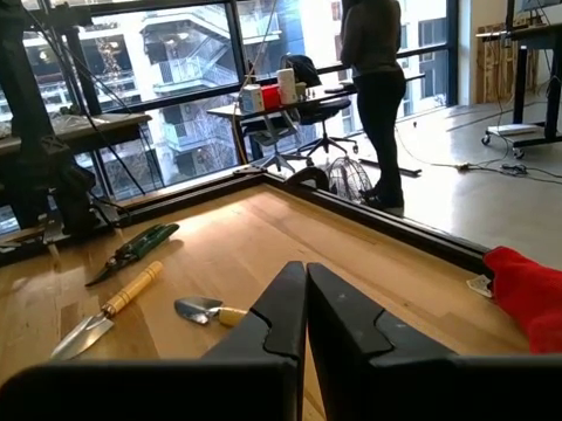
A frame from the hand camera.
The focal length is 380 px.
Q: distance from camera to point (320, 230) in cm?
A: roughly 56 centimetres
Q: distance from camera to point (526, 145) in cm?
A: roughly 331 centimetres
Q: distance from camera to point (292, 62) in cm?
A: roughly 346 centimetres
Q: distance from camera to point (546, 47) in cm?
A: roughly 310 centimetres
